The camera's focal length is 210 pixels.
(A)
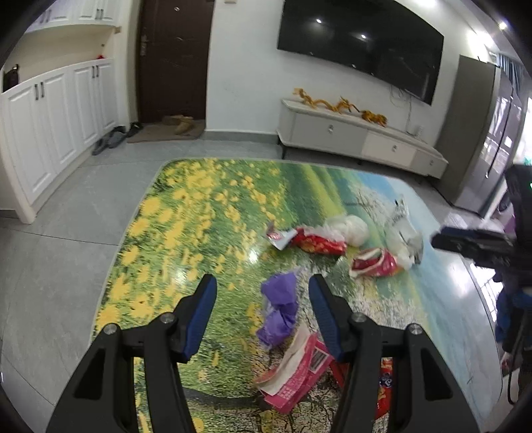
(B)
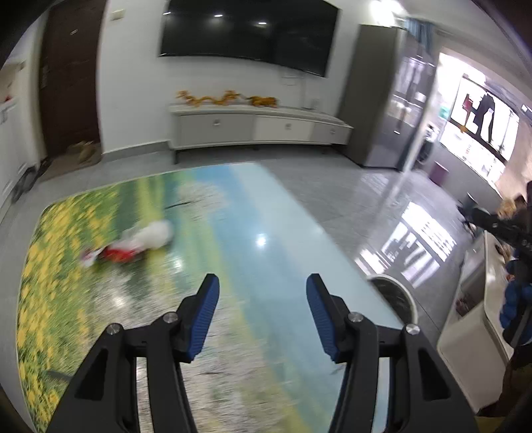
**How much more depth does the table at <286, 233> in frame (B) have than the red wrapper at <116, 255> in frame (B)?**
0.115 meters

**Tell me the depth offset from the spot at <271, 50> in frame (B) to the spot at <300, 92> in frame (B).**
0.469 meters

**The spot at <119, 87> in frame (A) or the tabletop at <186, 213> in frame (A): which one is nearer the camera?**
the tabletop at <186, 213> in frame (A)

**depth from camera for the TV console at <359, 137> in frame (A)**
1.332 meters

